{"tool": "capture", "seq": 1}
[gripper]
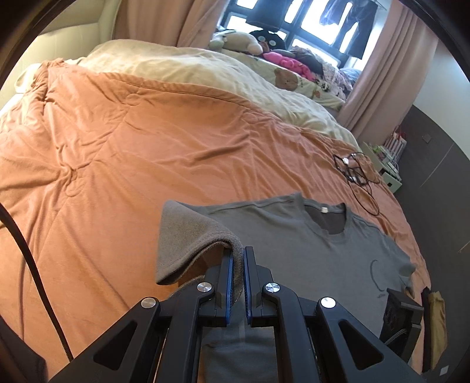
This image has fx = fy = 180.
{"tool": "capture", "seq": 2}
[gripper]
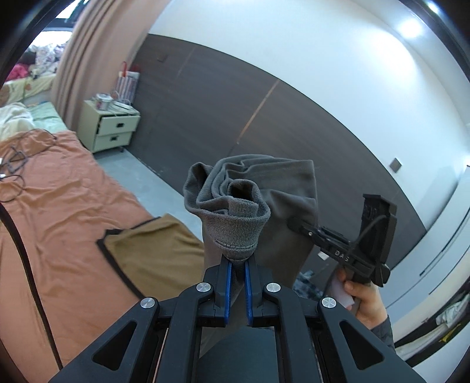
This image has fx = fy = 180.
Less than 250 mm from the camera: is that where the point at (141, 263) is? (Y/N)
N
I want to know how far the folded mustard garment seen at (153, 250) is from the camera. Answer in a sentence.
In camera coordinates, the folded mustard garment seen at (153, 250) has a depth of 446 mm.
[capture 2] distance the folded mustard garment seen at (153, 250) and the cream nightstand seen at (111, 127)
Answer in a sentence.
The Euclidean distance from the folded mustard garment seen at (153, 250) to the cream nightstand seen at (111, 127) measures 1149 mm.
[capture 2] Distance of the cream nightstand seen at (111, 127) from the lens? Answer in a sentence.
The cream nightstand seen at (111, 127) sits 1032 mm from the camera.
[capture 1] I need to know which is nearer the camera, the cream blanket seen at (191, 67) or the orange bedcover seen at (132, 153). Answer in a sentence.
Of the two, the cream blanket seen at (191, 67) and the orange bedcover seen at (132, 153), the one nearest the camera is the orange bedcover.
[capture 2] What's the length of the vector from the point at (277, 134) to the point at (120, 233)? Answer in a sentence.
The actual distance between the point at (277, 134) and the point at (120, 233) is close to 1029 mm.
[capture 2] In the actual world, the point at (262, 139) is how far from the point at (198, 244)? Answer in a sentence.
The straight-line distance between the point at (262, 139) and the point at (198, 244) is 843 mm.
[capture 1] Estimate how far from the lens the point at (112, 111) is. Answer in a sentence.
Seen from the camera, the point at (112, 111) lies at a depth of 397 mm.
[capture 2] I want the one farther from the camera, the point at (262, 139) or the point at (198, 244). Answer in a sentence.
Depth comparison of the point at (262, 139) and the point at (198, 244): the farther is the point at (262, 139).
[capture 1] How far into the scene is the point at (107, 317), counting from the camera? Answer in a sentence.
The depth of the point at (107, 317) is 150 mm.
